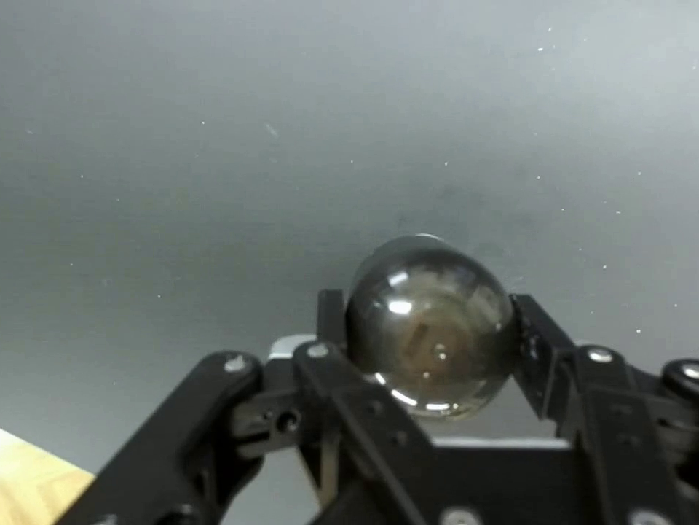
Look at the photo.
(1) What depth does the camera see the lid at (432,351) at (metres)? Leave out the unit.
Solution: 0.150
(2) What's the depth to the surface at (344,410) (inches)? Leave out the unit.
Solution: 3.7
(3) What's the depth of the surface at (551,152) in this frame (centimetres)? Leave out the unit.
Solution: 38.2
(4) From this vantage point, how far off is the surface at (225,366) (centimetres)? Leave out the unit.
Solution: 11.4
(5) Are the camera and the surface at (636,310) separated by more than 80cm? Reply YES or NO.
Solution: NO
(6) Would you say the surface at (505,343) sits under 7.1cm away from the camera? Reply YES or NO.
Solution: NO
